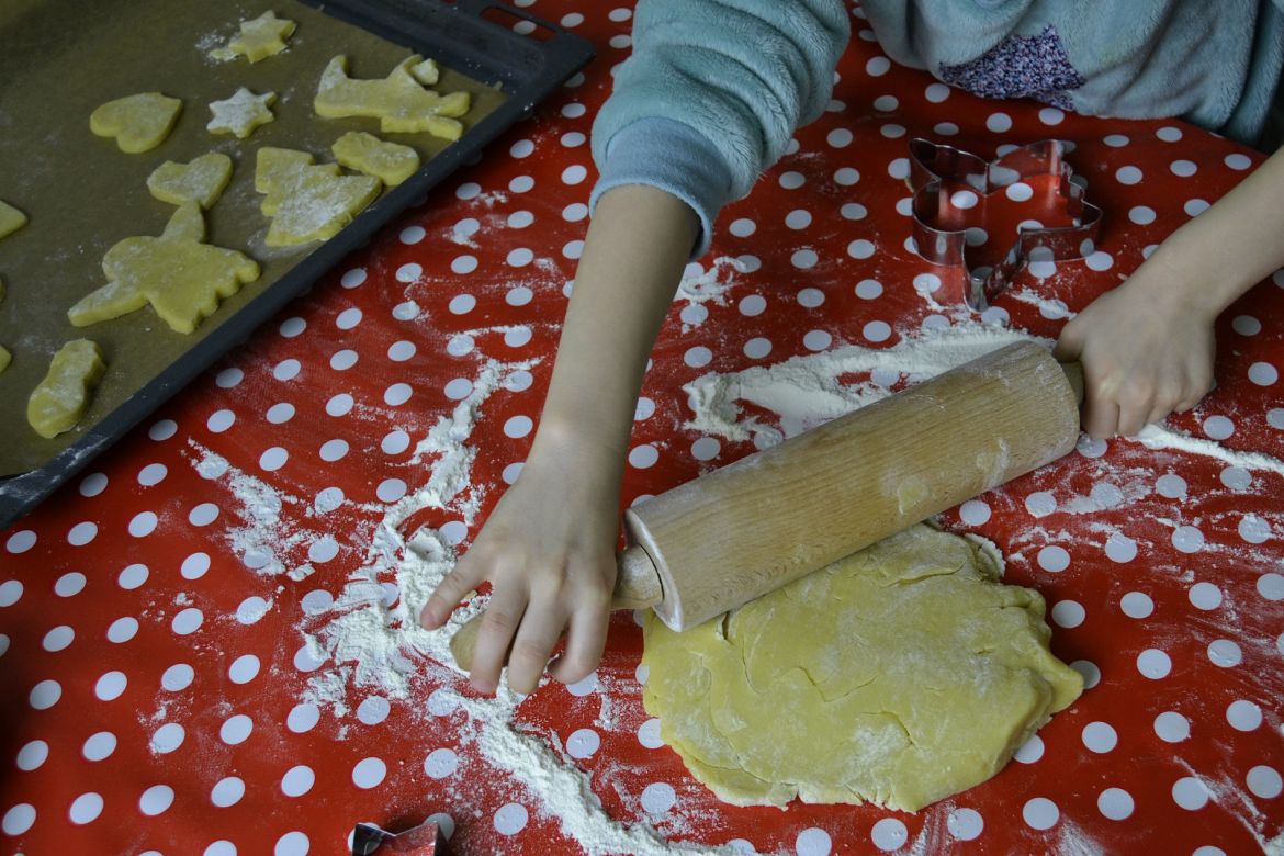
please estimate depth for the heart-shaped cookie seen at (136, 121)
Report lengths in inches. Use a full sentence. Along the camera's viewing axis, the heart-shaped cookie seen at (136, 121) is 41.8 inches out.
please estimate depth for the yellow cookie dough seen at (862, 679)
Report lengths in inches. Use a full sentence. Along the camera's viewing axis, the yellow cookie dough seen at (862, 679) is 30.0 inches out.
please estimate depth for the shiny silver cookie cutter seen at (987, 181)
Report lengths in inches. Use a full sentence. Along the camera's viewing axis, the shiny silver cookie cutter seen at (987, 181) is 37.0 inches out.
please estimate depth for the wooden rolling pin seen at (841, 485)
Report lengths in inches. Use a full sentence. Along the camera's viewing axis, the wooden rolling pin seen at (841, 485) is 30.7 inches out.
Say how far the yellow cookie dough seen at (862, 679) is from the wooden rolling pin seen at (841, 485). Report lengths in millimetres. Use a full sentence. The distance separating the yellow cookie dough seen at (862, 679) and the wooden rolling pin seen at (841, 485) is roughly 85 millimetres.
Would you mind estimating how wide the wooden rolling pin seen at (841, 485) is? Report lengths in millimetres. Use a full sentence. Measured across, the wooden rolling pin seen at (841, 485) comes to 56 millimetres.
